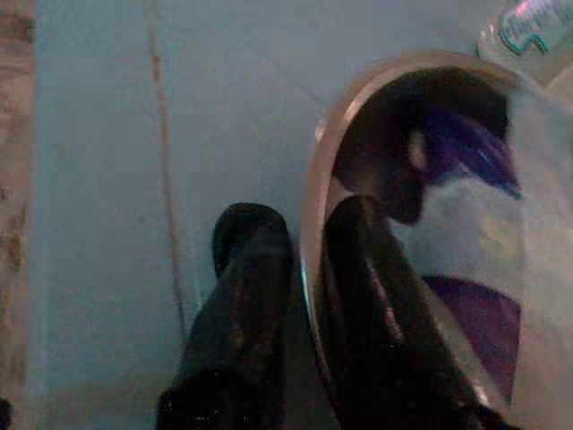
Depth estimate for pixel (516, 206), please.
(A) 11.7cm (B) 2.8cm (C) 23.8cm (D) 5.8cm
(A) 11.7cm

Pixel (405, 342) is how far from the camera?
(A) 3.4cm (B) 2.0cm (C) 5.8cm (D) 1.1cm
(C) 5.8cm

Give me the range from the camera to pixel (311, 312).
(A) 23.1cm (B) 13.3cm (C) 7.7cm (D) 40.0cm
(C) 7.7cm

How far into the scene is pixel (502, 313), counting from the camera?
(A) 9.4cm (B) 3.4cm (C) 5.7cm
(A) 9.4cm

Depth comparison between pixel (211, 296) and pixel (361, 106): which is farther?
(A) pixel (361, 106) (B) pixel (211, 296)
(A) pixel (361, 106)

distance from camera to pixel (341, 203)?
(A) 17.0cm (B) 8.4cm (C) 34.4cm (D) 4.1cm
(B) 8.4cm

